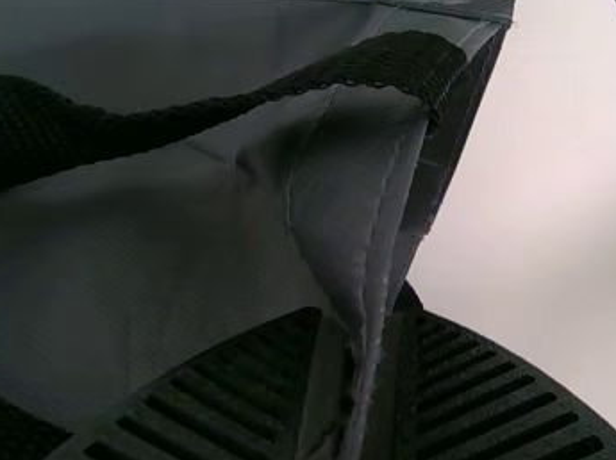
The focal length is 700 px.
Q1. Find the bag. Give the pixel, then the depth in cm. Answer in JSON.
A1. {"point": [197, 49], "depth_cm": 33.7}

